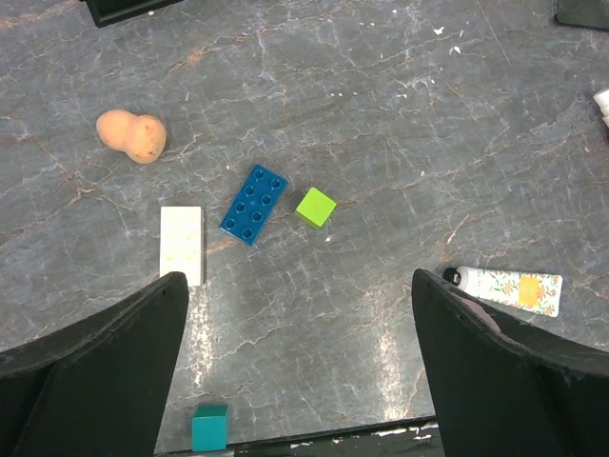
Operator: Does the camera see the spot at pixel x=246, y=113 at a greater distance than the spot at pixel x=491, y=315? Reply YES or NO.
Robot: YES
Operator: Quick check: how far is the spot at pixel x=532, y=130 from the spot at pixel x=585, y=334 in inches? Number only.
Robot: 7.7
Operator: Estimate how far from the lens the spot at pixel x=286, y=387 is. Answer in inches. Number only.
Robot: 13.5
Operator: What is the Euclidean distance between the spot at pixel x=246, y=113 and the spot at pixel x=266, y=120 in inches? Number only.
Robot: 0.7
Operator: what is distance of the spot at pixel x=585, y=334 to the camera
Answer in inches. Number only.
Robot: 14.7
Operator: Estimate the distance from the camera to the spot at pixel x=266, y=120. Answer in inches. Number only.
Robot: 14.3
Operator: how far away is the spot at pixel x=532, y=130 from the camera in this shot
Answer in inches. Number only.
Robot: 15.4
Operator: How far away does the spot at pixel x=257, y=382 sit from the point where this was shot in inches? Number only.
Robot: 13.4
